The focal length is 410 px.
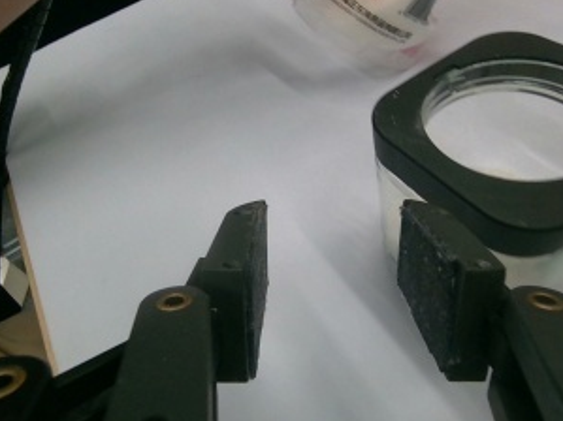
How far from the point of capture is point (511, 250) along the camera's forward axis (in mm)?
109

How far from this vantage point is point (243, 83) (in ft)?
1.03

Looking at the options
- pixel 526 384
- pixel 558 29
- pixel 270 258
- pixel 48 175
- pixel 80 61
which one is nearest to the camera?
pixel 526 384

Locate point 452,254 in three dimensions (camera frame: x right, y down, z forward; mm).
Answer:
(32, 8, 74)

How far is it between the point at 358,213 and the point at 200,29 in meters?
0.26

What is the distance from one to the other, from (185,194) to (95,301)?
0.08 meters

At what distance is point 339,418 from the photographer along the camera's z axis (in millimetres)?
157

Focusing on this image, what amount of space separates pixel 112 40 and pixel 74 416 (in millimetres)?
425

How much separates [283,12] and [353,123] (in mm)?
166

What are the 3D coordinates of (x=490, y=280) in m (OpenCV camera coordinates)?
(0.037, 0.012, 0.070)

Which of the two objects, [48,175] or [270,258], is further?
[48,175]

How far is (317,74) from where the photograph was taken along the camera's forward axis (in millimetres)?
297

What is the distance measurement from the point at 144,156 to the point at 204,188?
0.211 feet

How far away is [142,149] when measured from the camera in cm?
30.0

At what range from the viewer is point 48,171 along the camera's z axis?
12.39 inches

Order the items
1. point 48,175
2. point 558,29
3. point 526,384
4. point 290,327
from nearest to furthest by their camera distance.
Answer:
point 526,384 < point 290,327 < point 558,29 < point 48,175

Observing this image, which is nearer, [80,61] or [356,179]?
[356,179]

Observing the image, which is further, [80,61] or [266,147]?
[80,61]

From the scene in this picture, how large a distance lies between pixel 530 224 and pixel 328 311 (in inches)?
4.14

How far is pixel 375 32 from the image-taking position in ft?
0.79

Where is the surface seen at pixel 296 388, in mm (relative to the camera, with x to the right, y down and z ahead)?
(7, 74, 169)

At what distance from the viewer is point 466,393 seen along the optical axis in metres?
0.15

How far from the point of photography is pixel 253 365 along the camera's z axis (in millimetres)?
80
